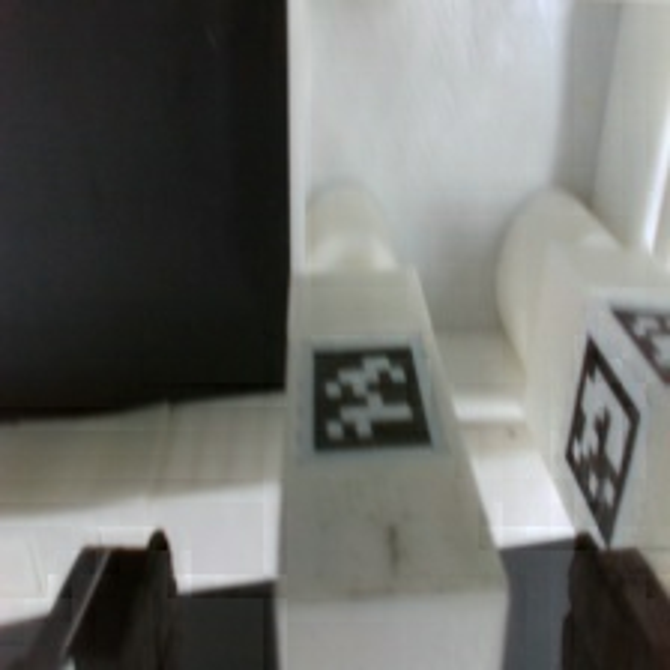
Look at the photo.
<question>Estimate, in the real 3D scene, the distance from the spot at x=192, y=306 to the spot at x=133, y=384. (in millimeters)</question>
<answer>~27 millimetres</answer>
<question>If I drew a straight line from the spot at x=7, y=369 to the spot at x=554, y=396, how long would it be in millimeters?</question>
<answer>~171 millimetres</answer>
<question>Quick one: depth of the spot at x=192, y=306 in millimeters?</question>
<answer>~157 millimetres</answer>
<question>Relative to the camera, is the spot at x=554, y=396 nearer than the spot at x=133, y=384?</question>
<answer>yes</answer>
<question>Tell me the distance from the camera to the spot at x=82, y=506. (in millimeters)</question>
<answer>~142 millimetres</answer>
<question>Depth estimate for the spot at x=7, y=369, please. (in millimeters)</question>
<answer>~156 millimetres</answer>
<question>How far away from the viewer does the spot at x=13, y=192 sit in millimeters?</question>
<answer>~143 millimetres</answer>
<question>What's the depth of the spot at x=509, y=444 in this frame in millimeters?</question>
<answer>~147 millimetres</answer>
